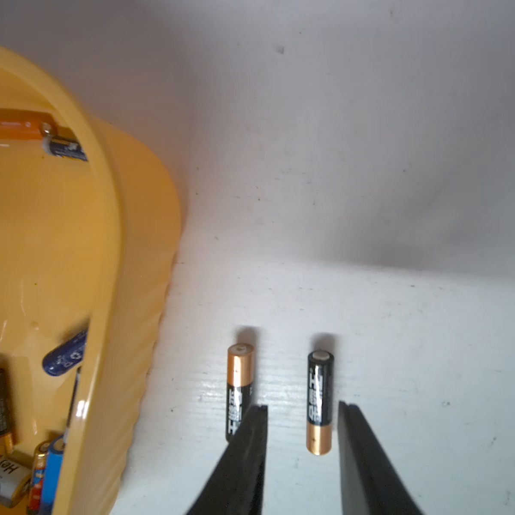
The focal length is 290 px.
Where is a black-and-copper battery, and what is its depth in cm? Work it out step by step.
Location: (319, 358)
Opposite edges: (319, 455), (320, 350)
Size in the image = sqrt((320 - 319)^2 + (455 - 350)^2) = 105 px
Actual size: about 5.0 cm
Distance = focal length * actual size / size in the image = 290 * 5.0 / 105 = 13.8 cm
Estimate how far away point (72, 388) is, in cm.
16.5
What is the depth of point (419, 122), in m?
0.136
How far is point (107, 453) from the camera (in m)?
0.129
